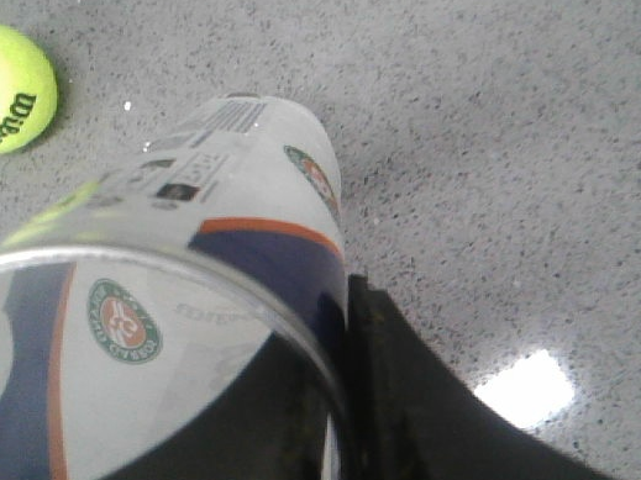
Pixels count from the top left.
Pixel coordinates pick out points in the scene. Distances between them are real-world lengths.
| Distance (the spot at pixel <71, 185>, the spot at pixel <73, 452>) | 230 millimetres |
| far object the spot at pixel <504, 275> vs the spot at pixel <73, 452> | The spot at pixel <504, 275> |
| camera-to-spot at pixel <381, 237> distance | 317 millimetres |
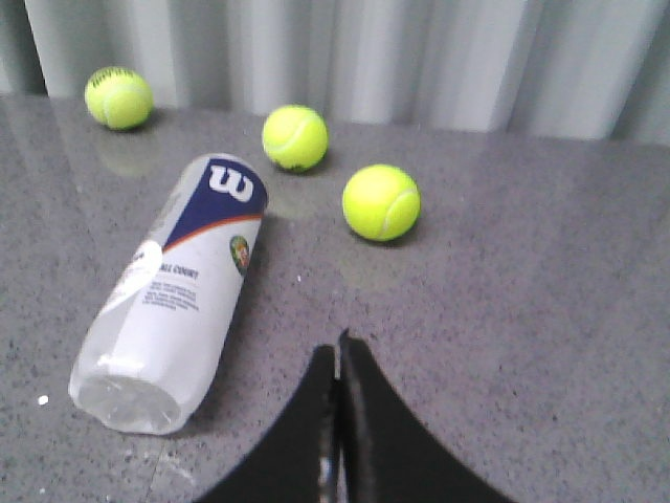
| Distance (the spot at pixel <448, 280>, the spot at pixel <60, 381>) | 288 millimetres |
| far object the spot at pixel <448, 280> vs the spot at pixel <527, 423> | The spot at pixel <448, 280> |
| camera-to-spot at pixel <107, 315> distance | 283 millimetres |
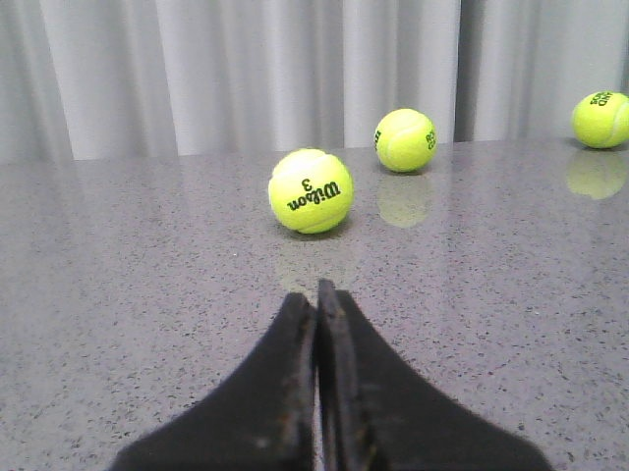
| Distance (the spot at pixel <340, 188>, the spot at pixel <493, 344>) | 165 millimetres |
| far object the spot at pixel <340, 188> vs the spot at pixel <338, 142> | The spot at pixel <338, 142> |
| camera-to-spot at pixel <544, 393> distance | 218 millimetres |
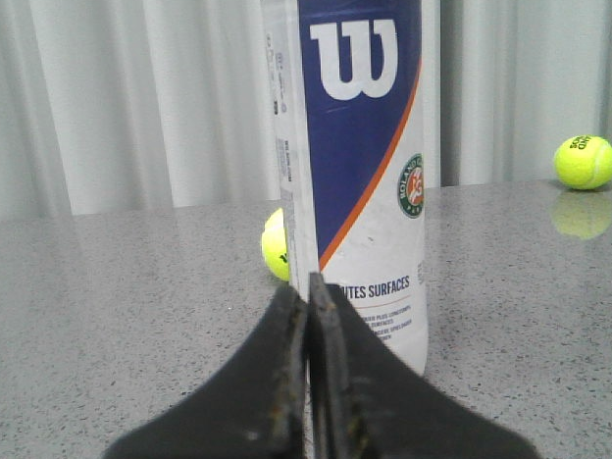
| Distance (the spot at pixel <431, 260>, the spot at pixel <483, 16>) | 361 millimetres |
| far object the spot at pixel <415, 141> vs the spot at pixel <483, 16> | The spot at pixel <483, 16> |
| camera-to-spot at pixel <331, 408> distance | 87 millimetres |
